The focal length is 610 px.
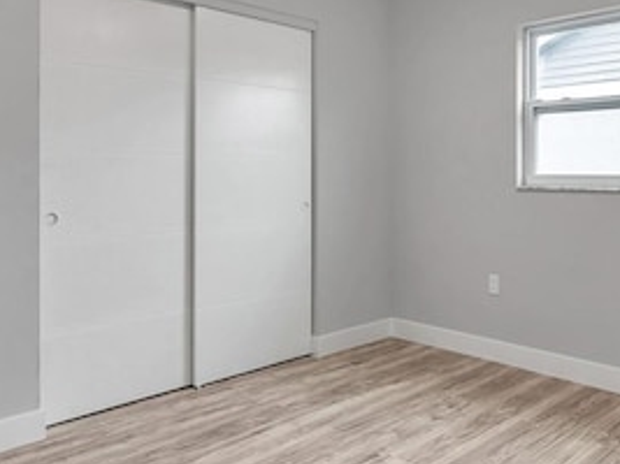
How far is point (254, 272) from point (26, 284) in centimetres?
122

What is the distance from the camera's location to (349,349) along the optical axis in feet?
13.9

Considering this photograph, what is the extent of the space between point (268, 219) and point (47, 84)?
139 centimetres

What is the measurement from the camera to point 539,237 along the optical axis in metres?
3.47

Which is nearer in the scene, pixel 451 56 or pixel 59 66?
pixel 59 66

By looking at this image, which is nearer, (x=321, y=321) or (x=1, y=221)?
(x=1, y=221)

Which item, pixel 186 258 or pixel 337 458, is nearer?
pixel 337 458

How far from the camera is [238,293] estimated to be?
12.4 ft

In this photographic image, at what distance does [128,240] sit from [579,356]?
252 cm

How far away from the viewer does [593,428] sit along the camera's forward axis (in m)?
2.76

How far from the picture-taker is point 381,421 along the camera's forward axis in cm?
302

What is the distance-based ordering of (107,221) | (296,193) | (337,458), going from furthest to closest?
1. (296,193)
2. (107,221)
3. (337,458)

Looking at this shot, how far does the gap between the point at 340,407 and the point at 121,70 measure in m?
2.04

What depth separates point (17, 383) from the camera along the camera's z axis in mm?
3027

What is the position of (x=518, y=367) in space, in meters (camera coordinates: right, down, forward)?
(1.29, 0.82, 3.63)

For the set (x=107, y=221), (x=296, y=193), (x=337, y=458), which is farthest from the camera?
(x=296, y=193)

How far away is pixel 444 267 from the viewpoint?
4.08 meters

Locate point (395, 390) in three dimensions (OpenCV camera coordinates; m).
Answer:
(0.50, 0.86, 3.40)

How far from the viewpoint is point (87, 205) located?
323 cm

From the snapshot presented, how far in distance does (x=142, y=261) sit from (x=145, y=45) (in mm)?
1128

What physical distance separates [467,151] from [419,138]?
44cm

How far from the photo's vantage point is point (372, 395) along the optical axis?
3.36 meters

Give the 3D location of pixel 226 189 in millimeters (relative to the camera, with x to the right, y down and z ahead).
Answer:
(-445, -264, 3677)
